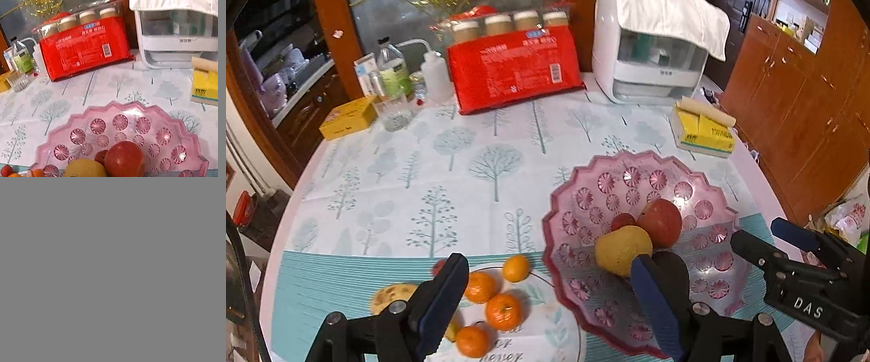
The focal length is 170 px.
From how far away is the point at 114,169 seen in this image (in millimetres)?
215

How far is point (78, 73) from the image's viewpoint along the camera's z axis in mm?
584

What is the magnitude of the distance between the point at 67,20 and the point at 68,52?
0.114 meters

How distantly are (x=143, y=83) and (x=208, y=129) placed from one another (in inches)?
8.60

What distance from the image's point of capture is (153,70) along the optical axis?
50.1 cm

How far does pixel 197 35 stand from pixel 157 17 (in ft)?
0.395

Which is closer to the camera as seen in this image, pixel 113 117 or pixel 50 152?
pixel 50 152

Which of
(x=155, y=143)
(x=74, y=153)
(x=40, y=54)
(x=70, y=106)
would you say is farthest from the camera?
(x=40, y=54)

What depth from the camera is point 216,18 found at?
365mm

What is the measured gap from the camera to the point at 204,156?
248 mm

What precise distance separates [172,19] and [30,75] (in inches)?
24.02

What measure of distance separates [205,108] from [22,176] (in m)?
0.449

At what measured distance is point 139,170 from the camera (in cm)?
21.3

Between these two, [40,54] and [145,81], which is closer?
[145,81]

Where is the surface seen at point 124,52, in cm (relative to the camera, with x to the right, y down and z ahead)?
(4.8, -12.2, 55.0)

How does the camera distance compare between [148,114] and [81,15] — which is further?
[81,15]

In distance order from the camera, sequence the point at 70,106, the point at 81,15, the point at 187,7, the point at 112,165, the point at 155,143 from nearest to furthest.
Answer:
the point at 112,165, the point at 155,143, the point at 187,7, the point at 70,106, the point at 81,15

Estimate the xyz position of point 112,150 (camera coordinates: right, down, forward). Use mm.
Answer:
(4, 90, 232)

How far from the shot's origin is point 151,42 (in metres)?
0.438

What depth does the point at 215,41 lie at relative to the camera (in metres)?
0.393

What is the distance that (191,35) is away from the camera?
404mm

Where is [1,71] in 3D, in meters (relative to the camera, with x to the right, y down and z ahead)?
(-1.181, -0.267, 1.584)

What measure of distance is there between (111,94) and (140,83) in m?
0.086
